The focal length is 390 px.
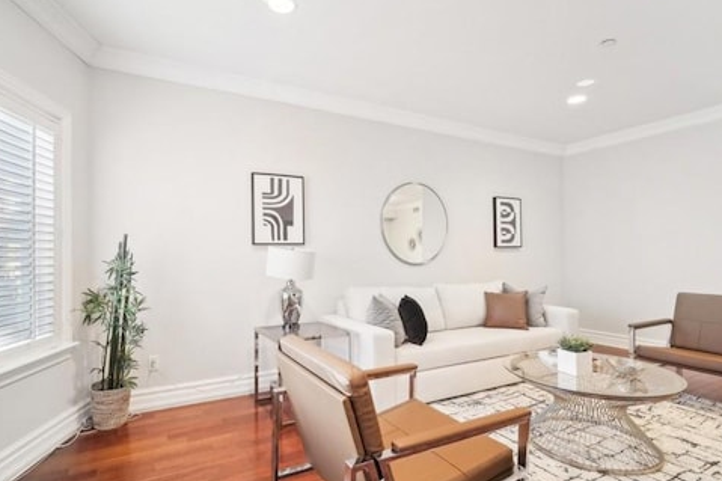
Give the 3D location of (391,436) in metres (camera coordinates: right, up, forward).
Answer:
(0.13, -0.84, 1.62)

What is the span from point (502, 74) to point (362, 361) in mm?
2675

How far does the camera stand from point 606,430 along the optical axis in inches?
101

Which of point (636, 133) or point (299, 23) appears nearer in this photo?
point (299, 23)

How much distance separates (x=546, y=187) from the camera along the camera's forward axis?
5.46m

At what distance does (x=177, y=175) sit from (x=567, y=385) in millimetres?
3146

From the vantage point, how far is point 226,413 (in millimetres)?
2860

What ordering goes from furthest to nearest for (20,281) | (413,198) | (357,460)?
1. (413,198)
2. (20,281)
3. (357,460)

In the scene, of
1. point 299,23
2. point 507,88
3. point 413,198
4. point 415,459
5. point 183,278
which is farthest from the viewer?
point 413,198

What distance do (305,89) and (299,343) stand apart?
9.07ft

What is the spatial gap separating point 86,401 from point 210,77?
2665 millimetres

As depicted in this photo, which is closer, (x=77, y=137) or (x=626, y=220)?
(x=77, y=137)

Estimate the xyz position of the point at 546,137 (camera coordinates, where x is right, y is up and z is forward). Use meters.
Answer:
(2.46, 1.35, 5.24)

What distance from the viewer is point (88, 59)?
2.81 m

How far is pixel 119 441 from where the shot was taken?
7.90 feet

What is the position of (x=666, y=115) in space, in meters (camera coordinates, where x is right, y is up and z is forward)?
(3.35, 1.36, 4.37)

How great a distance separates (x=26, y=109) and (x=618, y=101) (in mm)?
4906

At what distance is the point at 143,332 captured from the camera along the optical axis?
2797 mm

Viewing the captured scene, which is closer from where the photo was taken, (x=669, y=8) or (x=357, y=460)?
(x=357, y=460)

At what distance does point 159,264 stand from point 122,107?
1.23 m

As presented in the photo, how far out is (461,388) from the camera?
10.5ft

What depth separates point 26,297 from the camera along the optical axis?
2191 millimetres

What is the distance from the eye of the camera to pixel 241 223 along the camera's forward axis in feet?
11.0
